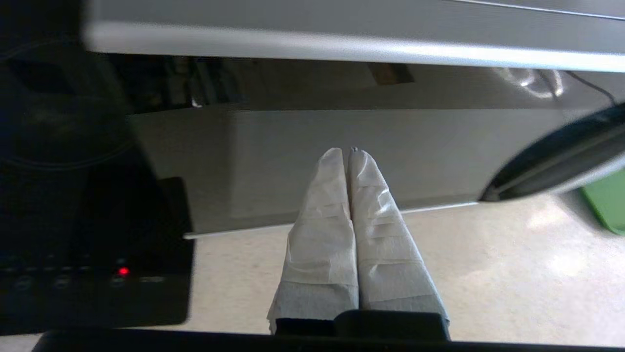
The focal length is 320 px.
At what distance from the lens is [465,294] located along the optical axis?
14.60 inches

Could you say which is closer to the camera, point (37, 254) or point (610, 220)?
point (37, 254)

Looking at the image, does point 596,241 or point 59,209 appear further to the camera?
point 596,241

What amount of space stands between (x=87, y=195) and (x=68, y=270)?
7.1cm

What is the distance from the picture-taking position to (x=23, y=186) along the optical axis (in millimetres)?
300

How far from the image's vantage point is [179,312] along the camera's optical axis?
0.947ft

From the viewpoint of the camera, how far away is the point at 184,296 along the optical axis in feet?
0.965

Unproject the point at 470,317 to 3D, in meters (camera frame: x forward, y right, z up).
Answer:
(0.362, 0.182, -0.163)

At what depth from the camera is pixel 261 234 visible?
0.342m

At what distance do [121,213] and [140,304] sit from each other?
90 mm

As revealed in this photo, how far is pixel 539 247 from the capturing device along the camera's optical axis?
421 mm

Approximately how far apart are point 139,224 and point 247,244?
0.107 meters

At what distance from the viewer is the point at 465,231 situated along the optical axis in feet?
1.320

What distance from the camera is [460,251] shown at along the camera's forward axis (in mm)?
391

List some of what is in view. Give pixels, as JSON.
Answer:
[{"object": "dark glass door", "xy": [342, 129]}]

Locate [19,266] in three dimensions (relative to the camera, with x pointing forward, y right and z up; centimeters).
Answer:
(27.6, -26.0, -8.0)

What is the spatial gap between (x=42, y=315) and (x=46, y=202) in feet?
0.335
